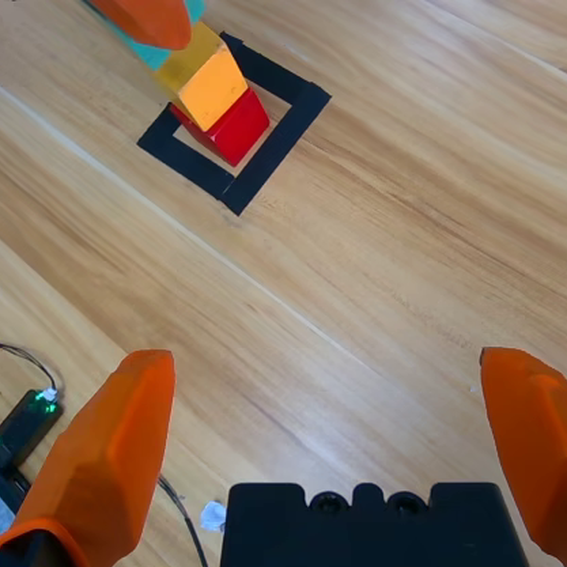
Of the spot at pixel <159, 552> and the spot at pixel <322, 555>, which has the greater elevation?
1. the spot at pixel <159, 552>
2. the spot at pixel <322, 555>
2.
